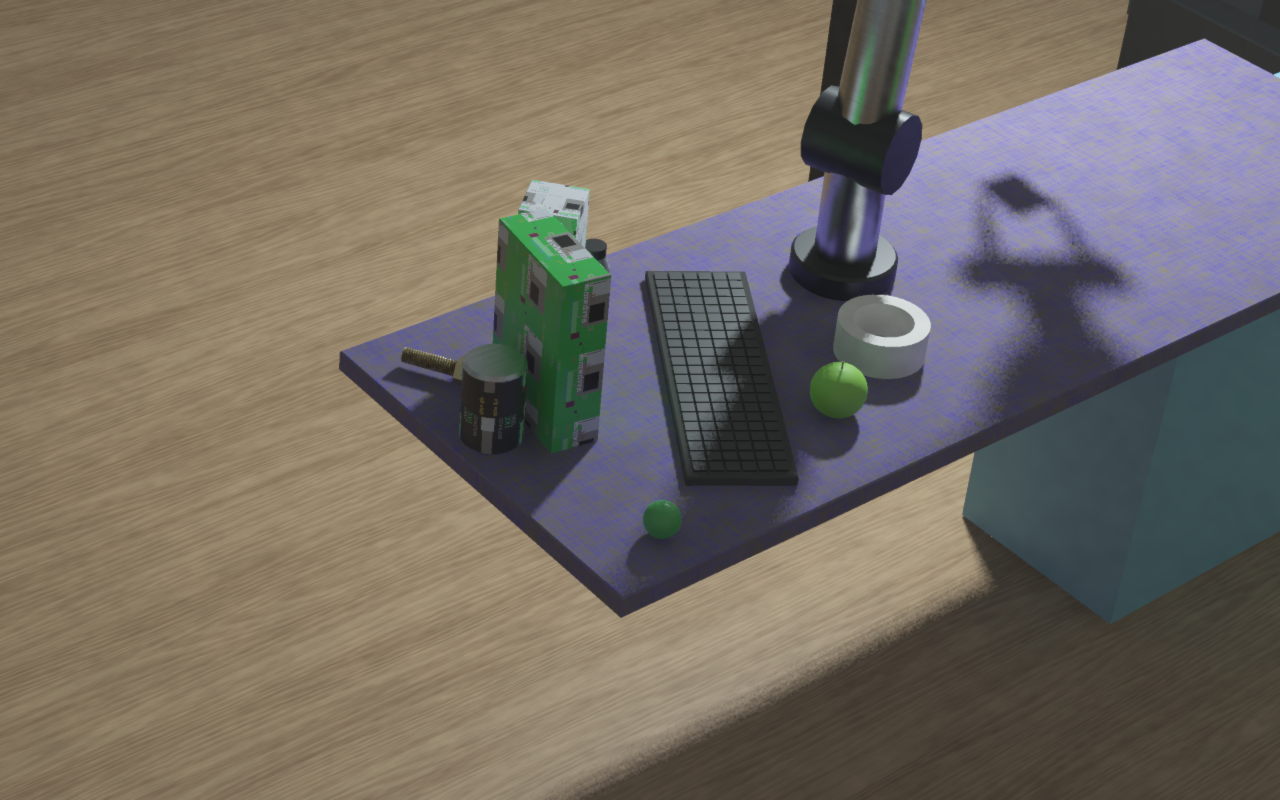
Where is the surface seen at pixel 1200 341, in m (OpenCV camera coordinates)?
(0.724, -0.076, 3.094)

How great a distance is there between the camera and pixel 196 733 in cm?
337.7

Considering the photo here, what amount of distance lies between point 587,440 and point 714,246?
48.0 cm

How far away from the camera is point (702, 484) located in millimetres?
2728

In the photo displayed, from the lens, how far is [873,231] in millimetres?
3052

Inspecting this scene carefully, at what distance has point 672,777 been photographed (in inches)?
133.05

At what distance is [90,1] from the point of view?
5.156m

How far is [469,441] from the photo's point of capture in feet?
8.996

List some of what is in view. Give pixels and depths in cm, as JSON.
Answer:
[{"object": "ball", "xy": [662, 519], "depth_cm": 262.0}]

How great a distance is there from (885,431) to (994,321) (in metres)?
0.301

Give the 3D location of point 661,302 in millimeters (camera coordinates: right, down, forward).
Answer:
(27, -122, 3004)

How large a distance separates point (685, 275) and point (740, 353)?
18.1 cm

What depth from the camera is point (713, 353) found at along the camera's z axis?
2921 mm

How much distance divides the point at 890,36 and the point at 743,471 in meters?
0.578

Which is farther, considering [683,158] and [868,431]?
[683,158]

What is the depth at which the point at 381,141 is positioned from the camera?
15.636 feet

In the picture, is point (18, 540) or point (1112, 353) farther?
point (18, 540)
